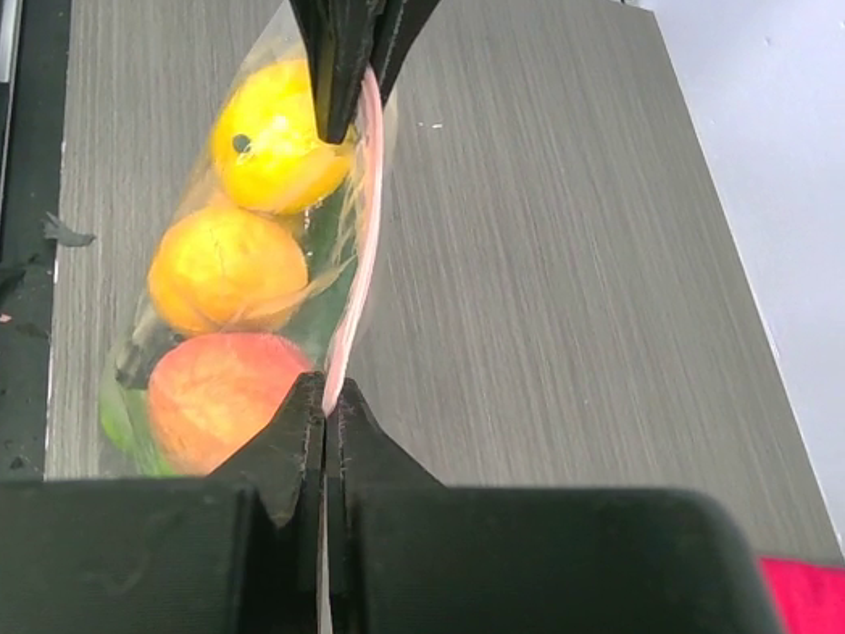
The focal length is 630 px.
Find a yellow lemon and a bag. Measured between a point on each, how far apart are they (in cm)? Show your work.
Yellow lemon: pixel (274, 165), depth ≈ 23.1 cm
Bag: pixel (260, 270), depth ≈ 24.3 cm
Difference across the image ≈ 3.8 cm
Depth difference = 24.3 - 23.1 = 1.2 cm
Straight-line distance = sqrt(difference across the image^2 + depth difference^2) = sqrt(3.8^2 + 1.2^2) = 4.0 cm
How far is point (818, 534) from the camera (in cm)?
59.1
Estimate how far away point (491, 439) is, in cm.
50.9
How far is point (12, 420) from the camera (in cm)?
40.2
